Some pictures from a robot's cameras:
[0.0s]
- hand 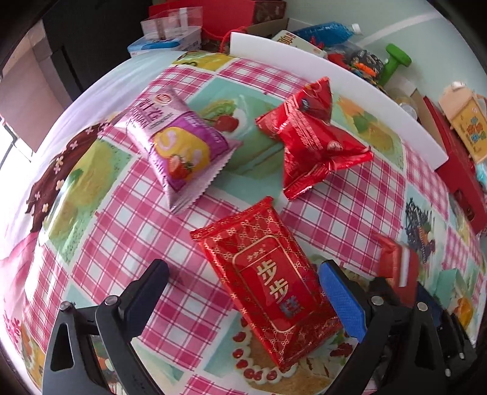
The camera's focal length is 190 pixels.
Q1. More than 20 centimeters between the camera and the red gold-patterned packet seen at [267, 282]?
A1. No

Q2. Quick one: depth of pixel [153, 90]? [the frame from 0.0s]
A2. 16.2 centimeters

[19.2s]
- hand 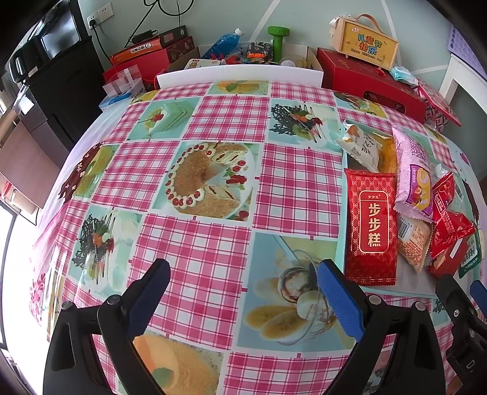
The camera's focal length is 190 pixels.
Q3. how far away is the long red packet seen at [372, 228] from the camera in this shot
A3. 14.7 centimeters

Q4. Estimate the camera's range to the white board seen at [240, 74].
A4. 34.3 centimeters

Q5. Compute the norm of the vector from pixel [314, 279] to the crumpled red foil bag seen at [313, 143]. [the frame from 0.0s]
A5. 8.7 centimeters

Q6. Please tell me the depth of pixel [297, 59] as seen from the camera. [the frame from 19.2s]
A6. 37.9 centimeters

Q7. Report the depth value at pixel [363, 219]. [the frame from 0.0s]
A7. 13.9 centimeters

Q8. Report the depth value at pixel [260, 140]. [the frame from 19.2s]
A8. 24.7 centimeters

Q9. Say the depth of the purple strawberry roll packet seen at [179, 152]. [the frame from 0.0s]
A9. 10.8 centimeters

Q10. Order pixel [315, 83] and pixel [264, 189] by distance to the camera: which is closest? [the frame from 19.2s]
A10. Pixel [264, 189]

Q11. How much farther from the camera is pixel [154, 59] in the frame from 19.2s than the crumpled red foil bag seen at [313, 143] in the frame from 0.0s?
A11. 29.5 centimeters

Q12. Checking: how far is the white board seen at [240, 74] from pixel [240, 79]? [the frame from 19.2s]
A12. 1.2 centimeters

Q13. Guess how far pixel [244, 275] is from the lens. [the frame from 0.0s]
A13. 10.6 centimeters

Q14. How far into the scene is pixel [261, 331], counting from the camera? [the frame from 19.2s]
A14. 14.3 centimeters

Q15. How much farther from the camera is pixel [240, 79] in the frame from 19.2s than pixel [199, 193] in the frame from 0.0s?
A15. 23.3 centimeters

